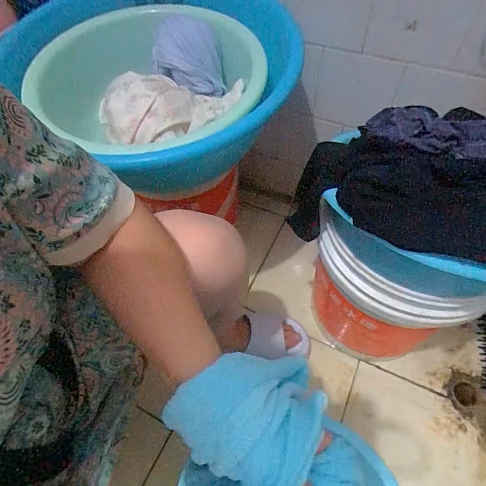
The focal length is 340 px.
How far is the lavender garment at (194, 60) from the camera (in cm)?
57.9
